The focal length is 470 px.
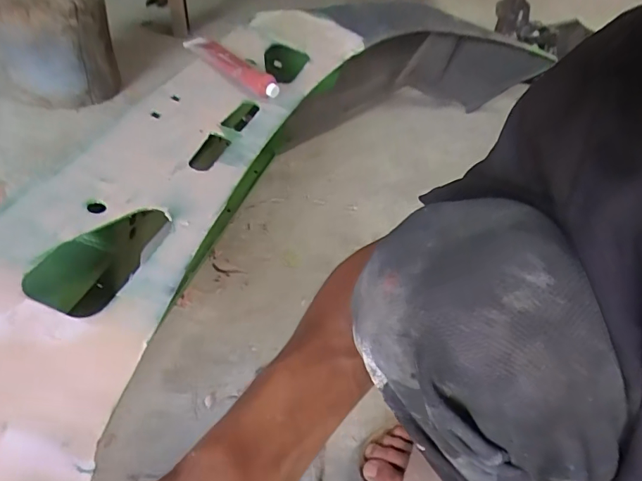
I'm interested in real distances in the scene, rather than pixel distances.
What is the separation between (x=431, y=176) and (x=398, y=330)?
1182 mm

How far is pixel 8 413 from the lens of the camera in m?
0.310

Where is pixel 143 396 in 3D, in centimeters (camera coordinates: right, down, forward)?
(-24.2, 21.4, 64.0)

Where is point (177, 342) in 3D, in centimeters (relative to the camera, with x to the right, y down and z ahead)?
(-22.1, 15.7, 72.0)

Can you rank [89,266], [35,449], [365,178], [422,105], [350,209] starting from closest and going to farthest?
[35,449] → [89,266] → [350,209] → [365,178] → [422,105]

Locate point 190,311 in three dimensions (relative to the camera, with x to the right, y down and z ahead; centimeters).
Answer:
(-21.3, 11.7, 76.6)

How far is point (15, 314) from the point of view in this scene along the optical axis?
0.355 m

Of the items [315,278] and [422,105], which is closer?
[315,278]

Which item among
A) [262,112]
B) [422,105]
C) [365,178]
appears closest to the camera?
[262,112]

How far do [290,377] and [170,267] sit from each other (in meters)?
0.215

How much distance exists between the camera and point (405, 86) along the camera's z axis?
131.3 cm

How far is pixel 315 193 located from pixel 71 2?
72.0 cm

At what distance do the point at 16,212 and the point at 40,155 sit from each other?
73.3cm

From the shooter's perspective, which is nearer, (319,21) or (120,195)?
(120,195)

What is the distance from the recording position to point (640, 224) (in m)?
0.204

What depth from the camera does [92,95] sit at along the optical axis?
1.199 metres

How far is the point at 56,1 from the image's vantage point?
103.5 cm

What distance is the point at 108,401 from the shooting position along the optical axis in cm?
33.3

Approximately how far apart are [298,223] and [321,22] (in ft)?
1.248

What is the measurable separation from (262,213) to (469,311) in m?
0.766

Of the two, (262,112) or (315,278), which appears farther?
(315,278)

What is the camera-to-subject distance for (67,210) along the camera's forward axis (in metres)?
0.441

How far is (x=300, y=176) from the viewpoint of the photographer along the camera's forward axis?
3.691ft
